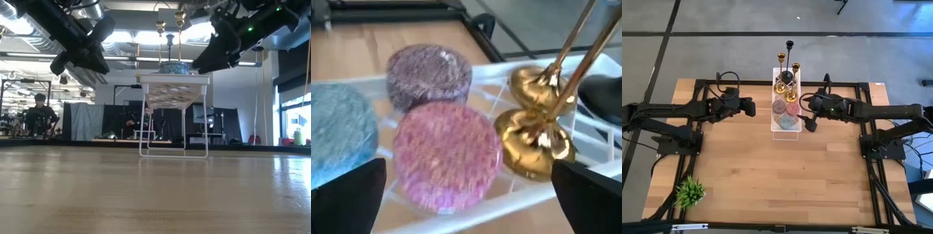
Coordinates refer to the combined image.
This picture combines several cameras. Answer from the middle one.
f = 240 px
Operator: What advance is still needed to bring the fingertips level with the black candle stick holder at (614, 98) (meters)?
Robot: Approx. 0.123m.
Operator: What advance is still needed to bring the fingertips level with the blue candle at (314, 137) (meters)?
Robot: Approx. 0.015m.
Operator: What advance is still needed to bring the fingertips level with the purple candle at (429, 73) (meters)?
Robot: Approx. 0.071m.
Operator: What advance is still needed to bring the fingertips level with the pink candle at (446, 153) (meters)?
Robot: Approx. 0.017m.
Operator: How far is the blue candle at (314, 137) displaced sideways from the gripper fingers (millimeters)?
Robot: Best guess: 78mm left.
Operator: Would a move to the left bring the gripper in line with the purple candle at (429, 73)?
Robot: yes
